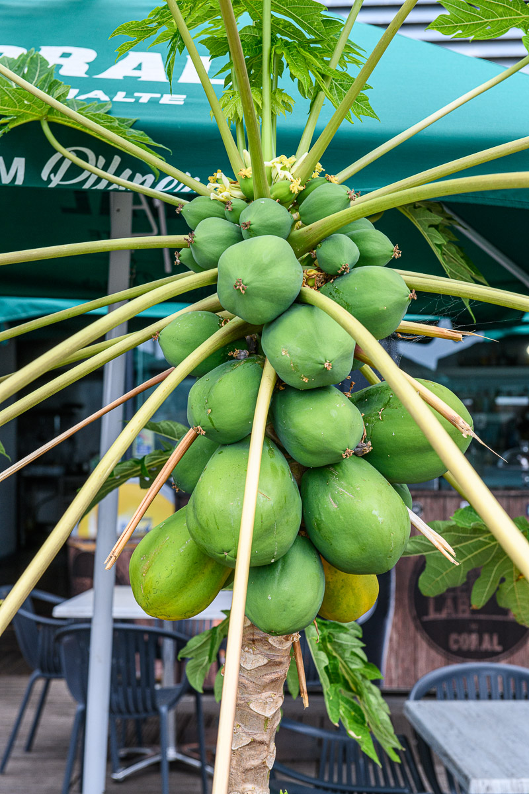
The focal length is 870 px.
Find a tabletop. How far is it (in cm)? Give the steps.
Location: (131, 607)
Edge pixels: (55, 607), (231, 605)
Size in the image = √((231 - 55)² + (607 - 605)²) = 176 px
Physical size ≈ 69.3 cm
Distance = focal length × physical size / size in the image = 870 × 69.3 / 176 = 342.6 cm
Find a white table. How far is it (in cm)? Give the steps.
Location: (136, 613)
Edge pixels: (122, 584), (181, 761)
Size in the image = √((181 - 122)² + (761 - 584)²) = 187 px
Physical size ≈ 74.3 cm
Distance = focal length × physical size / size in the image = 870 × 74.3 / 187 = 345.7 cm
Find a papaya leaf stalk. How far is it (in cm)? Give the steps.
Location: (106, 173)
Edge pixels: (40, 126), (186, 203)
Size in the image = √((186 - 40)² + (203 - 126)²) = 165 px
Physical size ≈ 24.3 cm
Distance = focal length × physical size / size in the image = 870 × 24.3 / 165 = 128.1 cm
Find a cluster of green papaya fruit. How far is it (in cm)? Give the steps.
Location: (307, 421)
Edge pixels: (276, 634), (311, 179)
Size in the image = √((311 - 276)² + (634 - 179)²) = 456 px
Physical size ≈ 53.8 cm
Distance = focal length × physical size / size in the image = 870 × 53.8 / 456 = 102.6 cm
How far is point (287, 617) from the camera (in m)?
0.998
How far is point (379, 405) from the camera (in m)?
1.081
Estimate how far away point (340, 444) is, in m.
0.987
